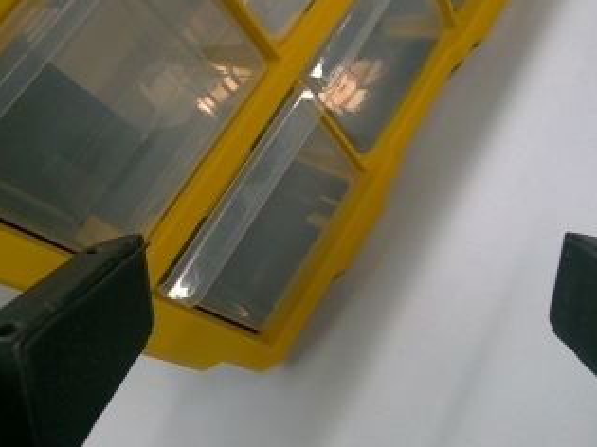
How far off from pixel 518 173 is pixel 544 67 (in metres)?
0.079

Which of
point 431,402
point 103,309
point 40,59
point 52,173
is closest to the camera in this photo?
point 103,309

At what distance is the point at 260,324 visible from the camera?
0.235 m

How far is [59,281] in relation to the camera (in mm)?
69

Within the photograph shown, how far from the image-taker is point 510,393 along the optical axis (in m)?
0.184

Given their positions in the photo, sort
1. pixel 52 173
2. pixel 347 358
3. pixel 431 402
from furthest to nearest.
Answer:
pixel 347 358
pixel 431 402
pixel 52 173

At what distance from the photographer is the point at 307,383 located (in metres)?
0.239

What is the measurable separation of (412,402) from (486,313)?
58mm

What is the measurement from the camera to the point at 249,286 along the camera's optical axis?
0.726ft

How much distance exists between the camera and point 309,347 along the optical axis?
250mm

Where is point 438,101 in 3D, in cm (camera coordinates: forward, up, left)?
(28.4, 8.5, -9.8)

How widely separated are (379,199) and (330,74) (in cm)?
8.9

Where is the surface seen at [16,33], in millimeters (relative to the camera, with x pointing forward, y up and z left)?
(119, 55, 81)

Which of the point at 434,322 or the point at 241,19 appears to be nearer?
the point at 241,19

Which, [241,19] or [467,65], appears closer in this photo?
[241,19]

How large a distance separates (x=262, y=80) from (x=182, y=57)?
0.126 ft

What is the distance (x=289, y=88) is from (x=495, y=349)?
160mm

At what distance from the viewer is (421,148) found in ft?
0.896

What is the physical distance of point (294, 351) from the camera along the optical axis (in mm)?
254

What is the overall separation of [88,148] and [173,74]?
0.044 m

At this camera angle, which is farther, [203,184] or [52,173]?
[203,184]

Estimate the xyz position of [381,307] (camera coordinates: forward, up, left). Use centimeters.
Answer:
(23.6, -4.9, -4.8)

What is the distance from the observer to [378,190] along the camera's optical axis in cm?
25.5
